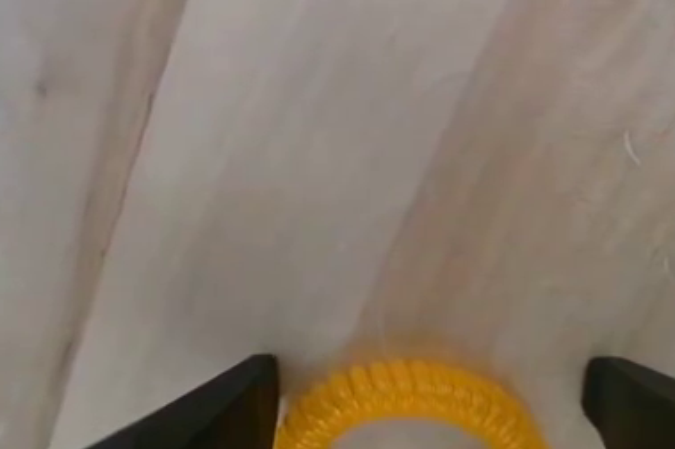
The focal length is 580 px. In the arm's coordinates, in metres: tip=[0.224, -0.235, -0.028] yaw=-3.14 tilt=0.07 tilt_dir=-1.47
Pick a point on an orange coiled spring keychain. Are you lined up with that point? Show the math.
Orange coiled spring keychain: pixel (398, 387)
Spot straight below the gripper: (446, 384)
Gap right in the image ~ -0.009 m
Gap up in the image ~ 0.009 m
Image right, in the arm's axes = (cos(yaw), sin(yaw)) = (cos(-3.14), sin(-3.14)) = (-1.000, -0.002)
Image up, in the arm's axes = (-sin(yaw), cos(yaw)) = (0.002, -1.000)
Move = gap right * image right + gap up * image up = -0.009 * (-1.000, -0.002) + 0.009 * (0.002, -1.000) = (0.009, -0.009) m
New position = tip + move = (0.224, -0.235) + (0.009, -0.009) = (0.233, -0.244) m
Distance to move = sqrt(0.009**2 + (-0.009)**2) = 0.013 m
Lined up (within 0.02 m)? 0.013 < 0.02, so yes
